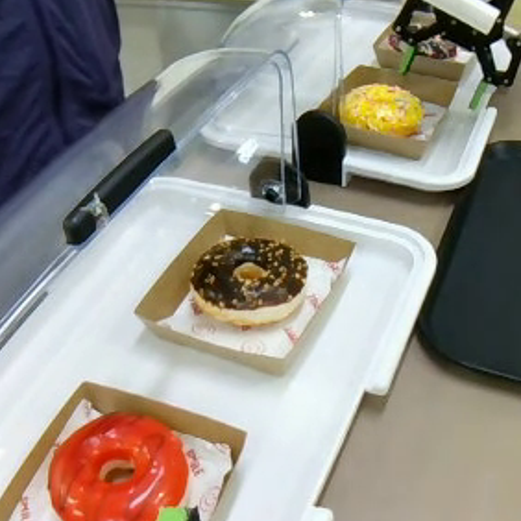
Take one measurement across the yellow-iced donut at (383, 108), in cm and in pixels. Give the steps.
Real size ~ 9.1 cm
Edge pixels: (341, 100), (421, 116)
Size in pixels = sqrt((421 - 341)**2 + (116 - 100)**2) = 82 px
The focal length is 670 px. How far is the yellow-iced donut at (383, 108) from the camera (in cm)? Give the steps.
Depth = focal length * real size / size in pixels = 670 * 9.1 / 82 = 74.4 cm
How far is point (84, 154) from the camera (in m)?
0.377
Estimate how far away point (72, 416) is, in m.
0.443
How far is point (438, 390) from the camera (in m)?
0.491
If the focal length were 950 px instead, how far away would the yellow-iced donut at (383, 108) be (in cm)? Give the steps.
Depth = focal length * real size / size in pixels = 950 * 9.1 / 82 = 105.4 cm
